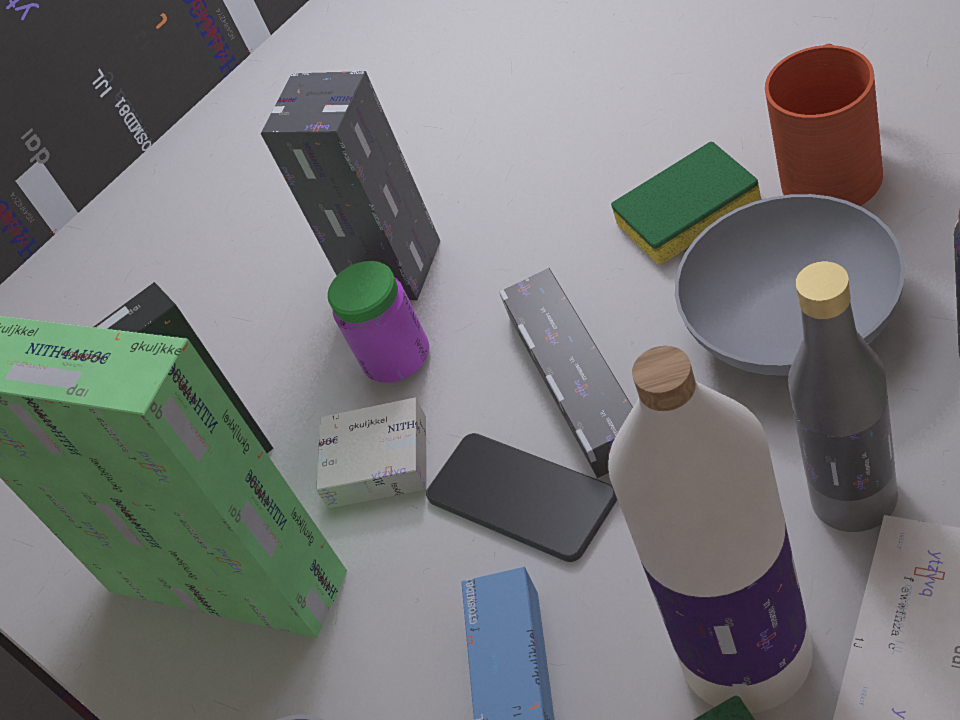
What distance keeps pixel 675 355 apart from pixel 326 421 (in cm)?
48.2

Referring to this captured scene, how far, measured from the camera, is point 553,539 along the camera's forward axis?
1029mm

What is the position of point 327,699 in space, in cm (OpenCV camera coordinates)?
(-10.9, 24.4, 100.8)

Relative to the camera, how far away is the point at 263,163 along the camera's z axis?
55.76 inches

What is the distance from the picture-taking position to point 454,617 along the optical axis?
1.021 meters

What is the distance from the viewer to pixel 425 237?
1.241m

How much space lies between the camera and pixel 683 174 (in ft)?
3.939

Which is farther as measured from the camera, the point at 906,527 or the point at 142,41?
the point at 142,41

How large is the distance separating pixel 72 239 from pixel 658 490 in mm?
875

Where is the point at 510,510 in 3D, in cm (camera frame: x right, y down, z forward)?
(2.3, 11.3, 105.6)

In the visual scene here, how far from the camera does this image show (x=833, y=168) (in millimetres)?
1121

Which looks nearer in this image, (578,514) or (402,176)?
(578,514)

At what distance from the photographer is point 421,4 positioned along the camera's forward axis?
1511 mm

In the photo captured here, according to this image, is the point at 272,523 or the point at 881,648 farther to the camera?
the point at 272,523

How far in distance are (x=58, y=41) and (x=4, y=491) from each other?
0.443m

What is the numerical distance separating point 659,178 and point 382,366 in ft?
0.946

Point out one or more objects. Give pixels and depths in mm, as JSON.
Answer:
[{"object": "box", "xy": [372, 453], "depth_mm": 1103}]

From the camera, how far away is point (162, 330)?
40.90 inches
